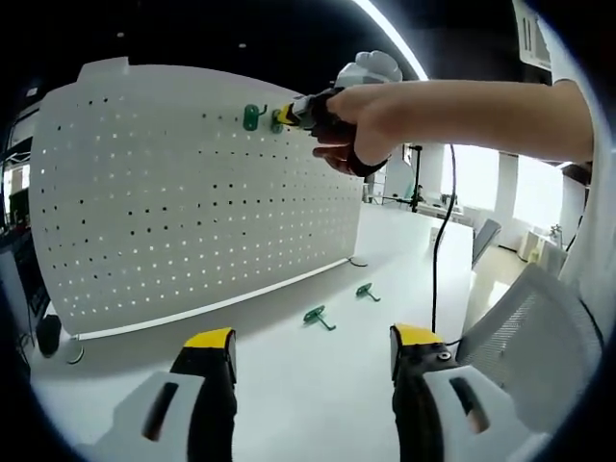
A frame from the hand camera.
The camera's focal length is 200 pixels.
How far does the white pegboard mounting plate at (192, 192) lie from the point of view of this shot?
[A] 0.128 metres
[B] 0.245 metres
[B]
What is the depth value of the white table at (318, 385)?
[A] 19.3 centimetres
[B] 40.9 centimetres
[A]
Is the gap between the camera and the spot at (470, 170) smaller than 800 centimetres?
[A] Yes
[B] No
[A]
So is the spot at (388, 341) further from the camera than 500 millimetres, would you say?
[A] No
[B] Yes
[A]
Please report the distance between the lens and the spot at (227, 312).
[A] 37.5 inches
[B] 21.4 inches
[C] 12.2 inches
[C]
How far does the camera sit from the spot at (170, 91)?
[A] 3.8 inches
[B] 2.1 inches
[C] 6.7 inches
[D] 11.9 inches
[C]
